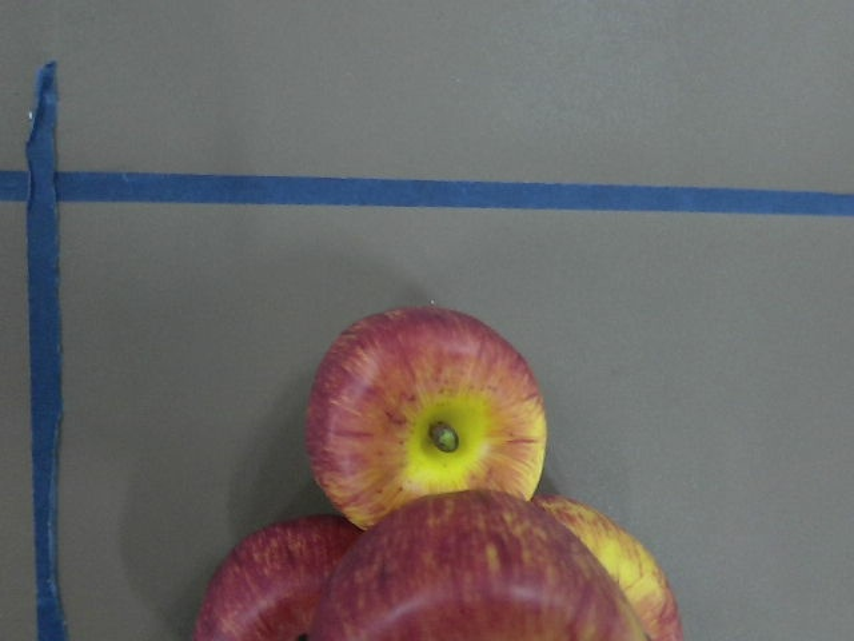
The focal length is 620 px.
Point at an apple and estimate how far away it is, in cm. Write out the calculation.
Pixel: (424, 403)
Opposite edges: (307, 431), (538, 390)
Apparent span = sqrt((538 - 307)^2 + (431 - 390)^2) = 235 px
Physical span ≈ 6.4 cm
Depth = focal length * physical span / apparent span = 620 * 6.4 / 235 = 16.9 cm
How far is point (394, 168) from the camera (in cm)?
21.7
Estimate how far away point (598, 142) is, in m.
0.231
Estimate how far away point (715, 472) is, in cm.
24.1
